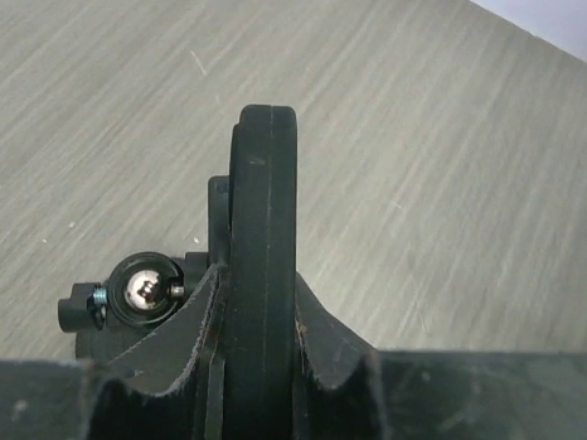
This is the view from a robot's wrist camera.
The photo places the spot at column 202, row 235 at a depth of 36.4 cm.
The actual distance between the spot at column 202, row 235 and the spot at column 368, row 305 is close to 13.2 cm.
Between the spot at column 9, row 299 and the spot at column 548, row 304, the distance is 39.2 cm.
The spot at column 548, row 304 has a depth from the camera of 38.6 cm.
The z-distance from the camera to the spot at column 221, row 77 is 42.5 cm.
In this image, the depth of the spot at column 368, row 305 is roughly 36.3 cm.
